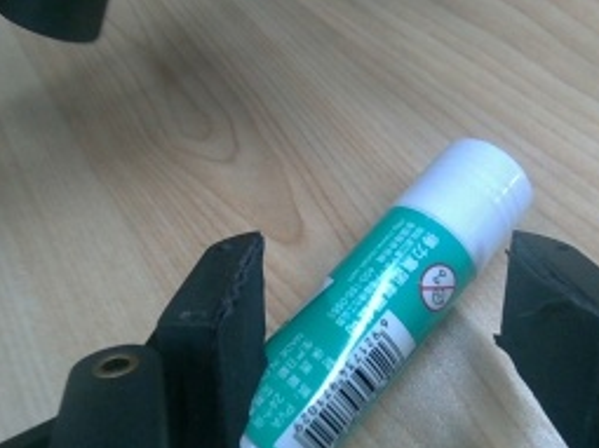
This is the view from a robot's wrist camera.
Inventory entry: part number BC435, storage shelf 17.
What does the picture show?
A green and white glue stick lies on a light wood-grain surface between the black jaws of a gripper.

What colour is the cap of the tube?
The cap is white.

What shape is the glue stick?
It is a cylinder.

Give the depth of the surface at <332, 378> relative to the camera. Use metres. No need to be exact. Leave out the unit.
0.09

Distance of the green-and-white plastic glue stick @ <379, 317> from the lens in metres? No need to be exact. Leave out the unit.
0.10

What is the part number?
BC435

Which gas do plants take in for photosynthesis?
Carbon dioxide

